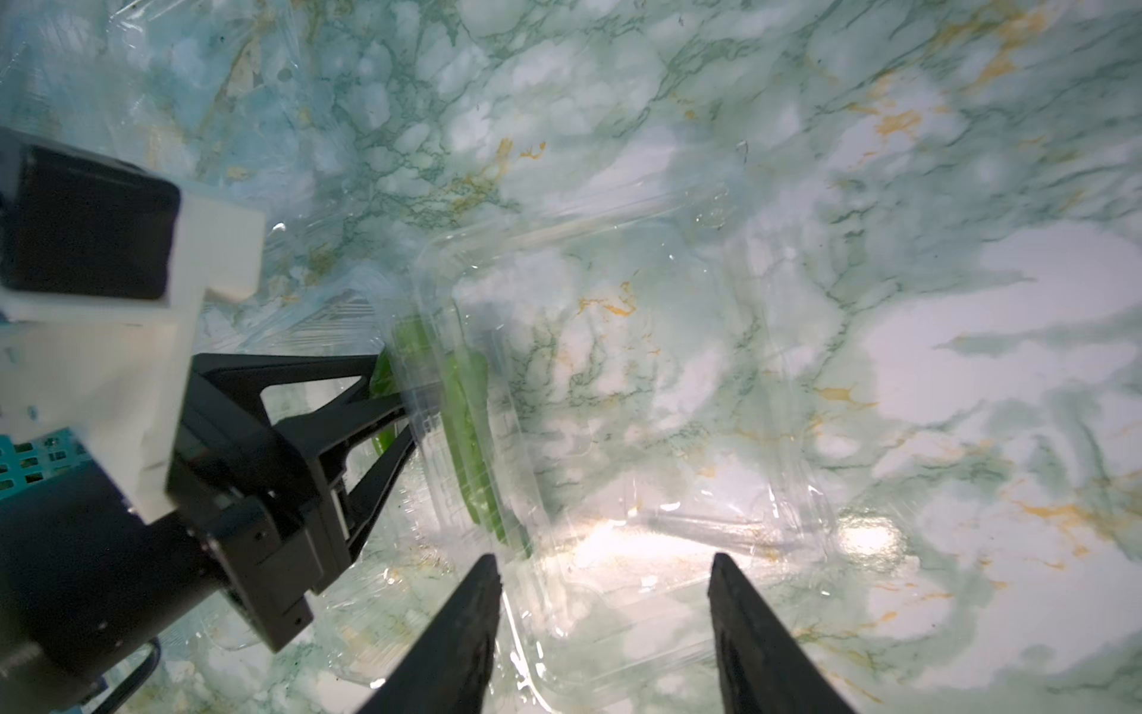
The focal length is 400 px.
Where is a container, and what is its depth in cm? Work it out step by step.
Location: (608, 444)
Endpoints: (558, 212), (680, 665)
Span in the image = sqrt((680 - 558)^2 + (665 - 212)^2) = 469 px
Real span: about 21.0 cm
Depth = focal length * real span / span in the image = 400 * 21.0 / 469 = 17.9 cm
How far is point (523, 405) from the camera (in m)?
0.203
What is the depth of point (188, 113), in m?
0.256
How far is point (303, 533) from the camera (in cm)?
14.4
